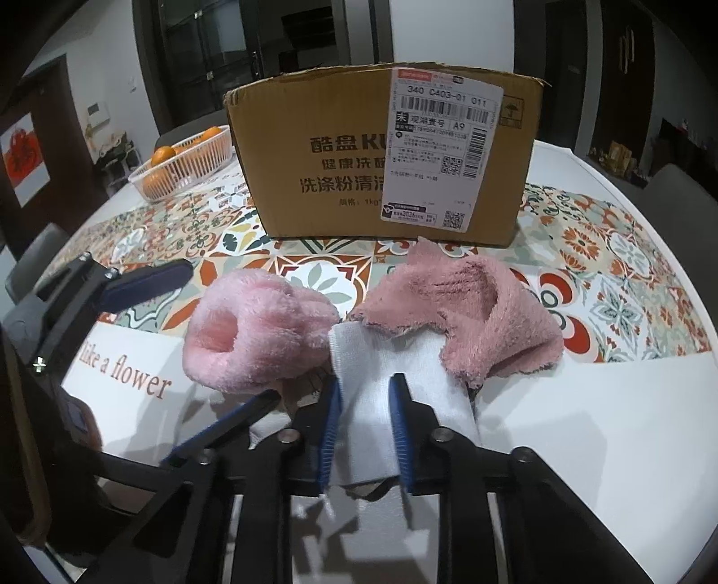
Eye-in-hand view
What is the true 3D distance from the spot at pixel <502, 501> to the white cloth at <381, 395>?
They're about 7.2 centimeters apart.
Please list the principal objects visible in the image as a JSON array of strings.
["cardboard box", "shipping label", "white basket", "orange fruit", "light pink fluffy item", "darker pink cloth", "white cloth", "table", "chairs", "black gripper parts with blue pads"]
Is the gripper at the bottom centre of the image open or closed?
Open, with its fingers apart.
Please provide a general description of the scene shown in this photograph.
The photograph shows an indoor room with a white table partly covered by a colourful patterned surface. A cardboard box with a shipping label stands on the table, with a basket of orange fruit beside it and pink and white fabric items in front of it. Black gripper parts with blue pads are visible in the foreground.
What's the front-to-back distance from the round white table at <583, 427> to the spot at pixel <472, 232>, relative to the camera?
9.6 centimeters farther.
